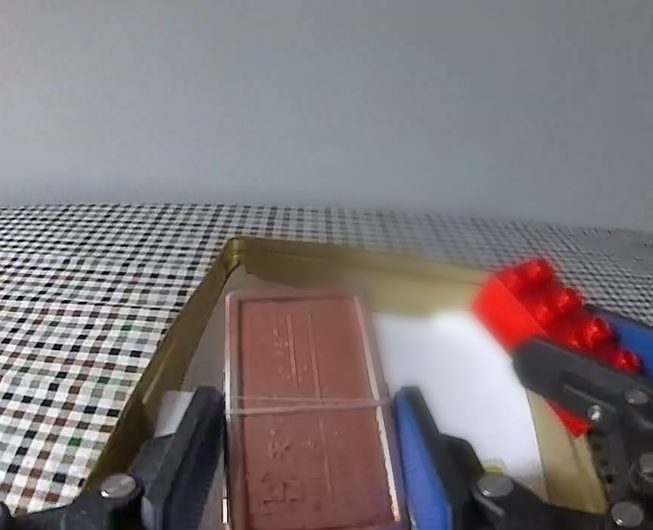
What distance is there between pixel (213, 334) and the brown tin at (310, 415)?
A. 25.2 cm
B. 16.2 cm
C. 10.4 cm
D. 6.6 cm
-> B
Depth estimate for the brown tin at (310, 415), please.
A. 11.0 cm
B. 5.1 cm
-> A
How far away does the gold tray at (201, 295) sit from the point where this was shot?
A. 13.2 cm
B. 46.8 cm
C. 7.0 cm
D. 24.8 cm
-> D
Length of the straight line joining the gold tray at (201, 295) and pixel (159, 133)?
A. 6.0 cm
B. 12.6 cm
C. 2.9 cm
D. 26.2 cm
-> D
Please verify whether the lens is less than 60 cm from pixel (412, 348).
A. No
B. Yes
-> B
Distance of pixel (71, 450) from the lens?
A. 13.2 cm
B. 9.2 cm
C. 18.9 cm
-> C
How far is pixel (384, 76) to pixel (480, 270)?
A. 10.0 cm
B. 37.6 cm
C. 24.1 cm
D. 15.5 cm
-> C
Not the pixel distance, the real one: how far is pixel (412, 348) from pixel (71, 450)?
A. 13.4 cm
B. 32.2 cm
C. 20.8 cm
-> C
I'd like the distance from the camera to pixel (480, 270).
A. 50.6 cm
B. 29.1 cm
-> B
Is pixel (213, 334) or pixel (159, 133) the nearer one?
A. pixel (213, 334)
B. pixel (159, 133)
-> A
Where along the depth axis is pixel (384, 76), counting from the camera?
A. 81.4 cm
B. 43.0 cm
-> B
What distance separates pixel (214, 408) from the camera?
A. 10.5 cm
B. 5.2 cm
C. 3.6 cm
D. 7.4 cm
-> A
